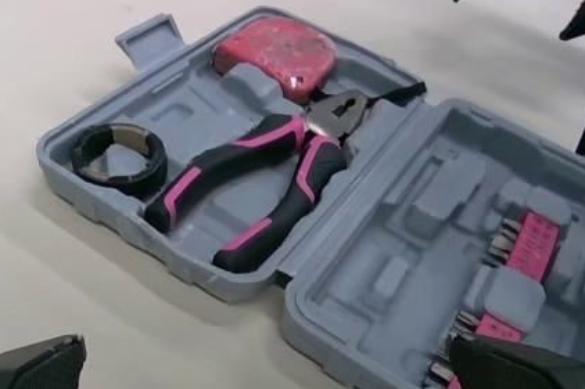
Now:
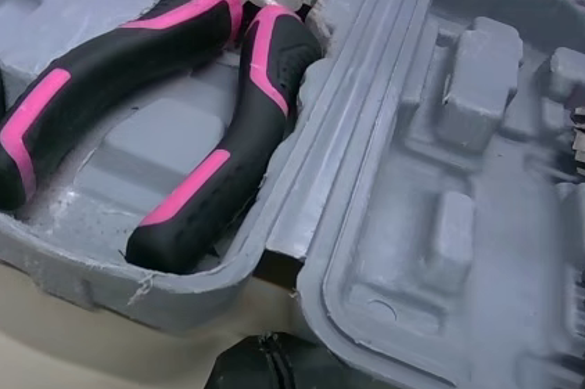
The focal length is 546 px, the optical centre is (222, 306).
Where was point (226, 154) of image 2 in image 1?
[269, 221]
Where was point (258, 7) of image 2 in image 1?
[314, 135]
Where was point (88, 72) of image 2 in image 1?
[209, 169]
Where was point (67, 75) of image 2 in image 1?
[199, 171]
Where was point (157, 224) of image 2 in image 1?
[229, 250]
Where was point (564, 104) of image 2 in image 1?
[503, 215]
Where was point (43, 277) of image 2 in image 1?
[171, 265]
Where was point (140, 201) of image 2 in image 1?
[225, 236]
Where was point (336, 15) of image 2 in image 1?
[362, 142]
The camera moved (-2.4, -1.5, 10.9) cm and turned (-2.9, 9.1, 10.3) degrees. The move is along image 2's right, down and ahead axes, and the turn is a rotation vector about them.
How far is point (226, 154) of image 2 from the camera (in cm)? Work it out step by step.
In image 1: (269, 221)
Lens distortion: small
Without the rotation = (269, 221) rotated by (2.9, -9.1, -10.3) degrees = (164, 193)
Parallax in x = 164 - 226 = -62 px
Pixels from centre = 164 - 222 = -58 px
Depth = (focal length * move right - pixels from centre * move ahead) / parallax = (546 * (-2.4) - (-58) * 10.9) / (-62) = (-1310.4 - (-632.2)) / (-62) = -678.2 / (-62) = 10.9 cm
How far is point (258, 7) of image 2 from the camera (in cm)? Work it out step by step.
In image 1: (314, 135)
Lens distortion: small
Without the rotation = (314, 135) rotated by (2.9, -9.1, -10.3) degrees = (193, 100)
Parallax in y = 100 - 7 = 93 px
Pixels from centre = 100 - 306 = -206 px
Depth = (focal length * move down - pixels from centre * move ahead) / parallax = (546 * (-1.5) - (-206) * 10.9) / 93 = (-819 - (-2245.4)) / 93 = 1426.4 / 93 = 15.3 cm
